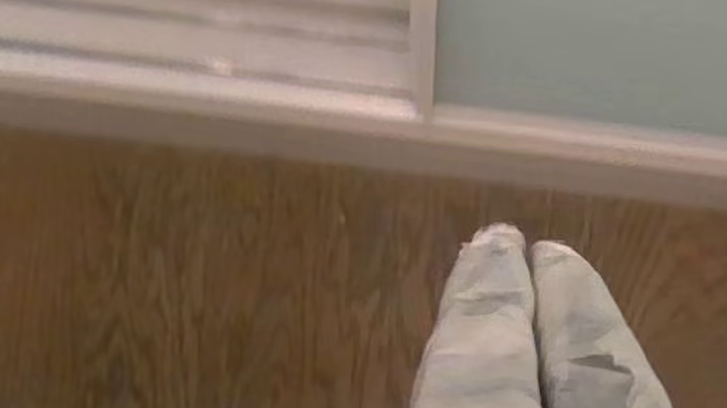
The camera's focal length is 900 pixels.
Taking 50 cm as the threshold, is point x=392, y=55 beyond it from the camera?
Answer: yes
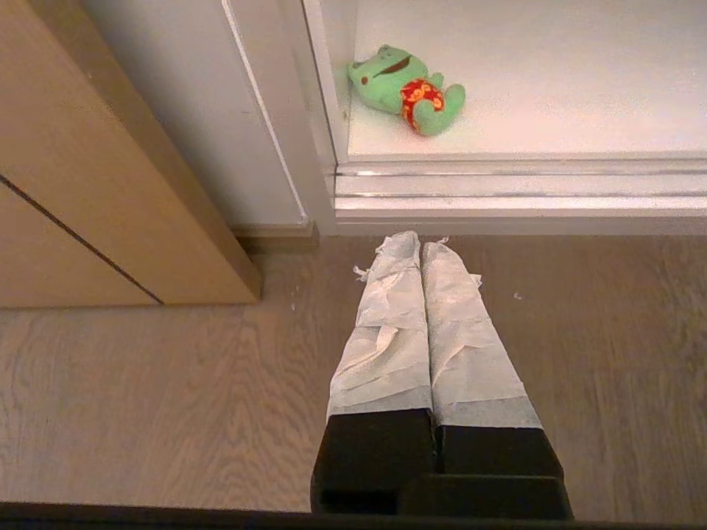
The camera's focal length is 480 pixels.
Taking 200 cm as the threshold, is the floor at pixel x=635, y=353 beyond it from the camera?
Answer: no
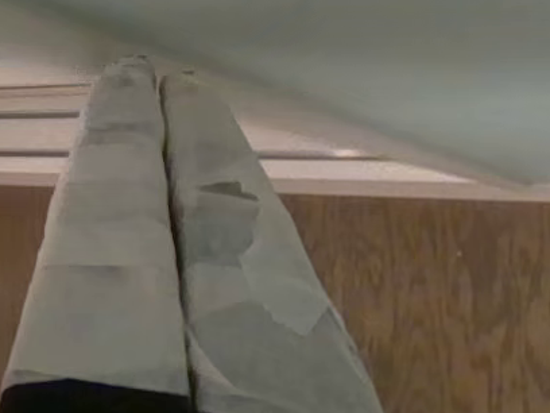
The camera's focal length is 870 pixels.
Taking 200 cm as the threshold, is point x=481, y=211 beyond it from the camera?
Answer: no
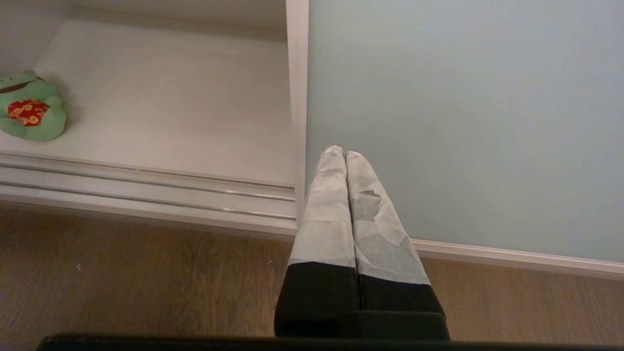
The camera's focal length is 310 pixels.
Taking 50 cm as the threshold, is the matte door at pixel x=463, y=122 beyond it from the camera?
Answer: no
